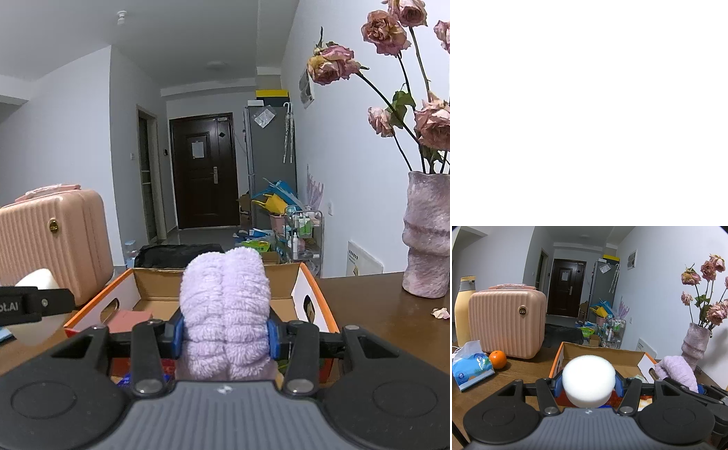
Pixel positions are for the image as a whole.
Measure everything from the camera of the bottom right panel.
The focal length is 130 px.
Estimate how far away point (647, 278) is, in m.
1.381
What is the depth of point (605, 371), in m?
0.125
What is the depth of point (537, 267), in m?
2.748
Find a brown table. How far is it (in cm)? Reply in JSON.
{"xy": [524, 369], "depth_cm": 36.9}
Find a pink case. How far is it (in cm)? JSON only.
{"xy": [507, 322], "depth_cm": 34.7}
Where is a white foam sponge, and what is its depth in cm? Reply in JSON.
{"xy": [588, 381], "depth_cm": 11.5}
